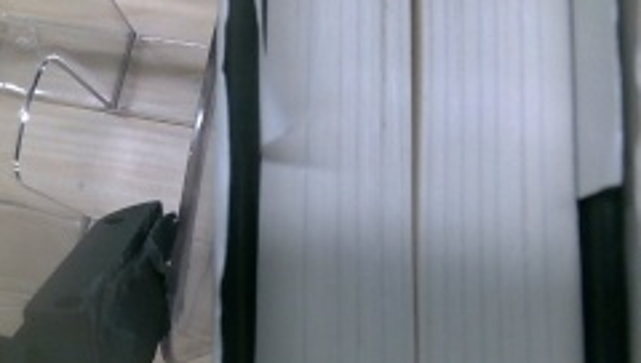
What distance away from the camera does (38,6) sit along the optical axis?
0.231 metres

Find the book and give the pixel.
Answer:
[409,156]

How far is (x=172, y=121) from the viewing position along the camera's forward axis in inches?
11.28

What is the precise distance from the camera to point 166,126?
28.6 centimetres

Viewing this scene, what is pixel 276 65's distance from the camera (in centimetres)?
6.9

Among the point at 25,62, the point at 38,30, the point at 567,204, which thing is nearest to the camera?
the point at 567,204

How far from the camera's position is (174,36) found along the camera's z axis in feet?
0.969

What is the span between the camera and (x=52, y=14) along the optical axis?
243mm

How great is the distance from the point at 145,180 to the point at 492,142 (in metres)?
0.237

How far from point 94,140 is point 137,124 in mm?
23

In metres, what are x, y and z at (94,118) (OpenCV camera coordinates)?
(-0.114, -0.032, 0.287)

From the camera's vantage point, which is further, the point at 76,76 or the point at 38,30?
the point at 76,76

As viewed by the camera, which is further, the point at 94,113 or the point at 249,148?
the point at 94,113

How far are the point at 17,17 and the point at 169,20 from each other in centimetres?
8.5

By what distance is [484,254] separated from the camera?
6.6cm

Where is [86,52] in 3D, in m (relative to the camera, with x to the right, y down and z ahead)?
(-0.119, -0.066, 0.292)

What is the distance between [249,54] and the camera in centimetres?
6.9

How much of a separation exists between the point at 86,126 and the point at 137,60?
0.043 meters
